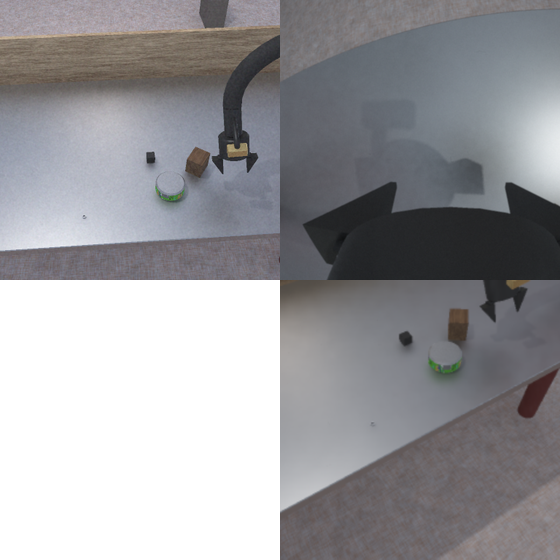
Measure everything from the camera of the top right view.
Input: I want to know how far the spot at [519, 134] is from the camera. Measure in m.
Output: 0.173 m.
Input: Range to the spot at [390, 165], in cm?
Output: 21.5 cm.
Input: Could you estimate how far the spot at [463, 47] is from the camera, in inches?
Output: 7.3 in.
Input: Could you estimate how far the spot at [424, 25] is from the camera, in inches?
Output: 36.8 in.
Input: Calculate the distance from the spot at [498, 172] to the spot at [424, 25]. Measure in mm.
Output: 959 mm.
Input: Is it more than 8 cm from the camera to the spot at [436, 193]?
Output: Yep.
